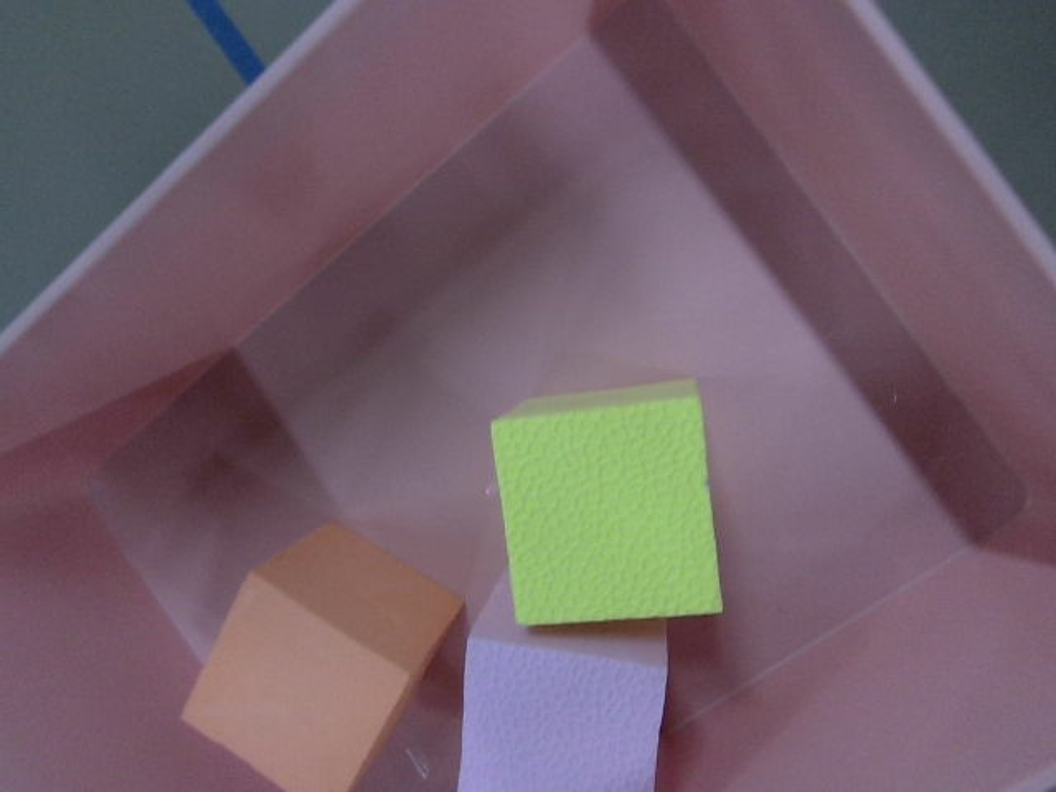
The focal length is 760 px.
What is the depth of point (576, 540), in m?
0.222
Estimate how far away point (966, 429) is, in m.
0.258
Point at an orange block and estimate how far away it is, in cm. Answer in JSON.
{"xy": [332, 634], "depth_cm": 24.1}
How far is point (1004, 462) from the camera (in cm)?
25.7
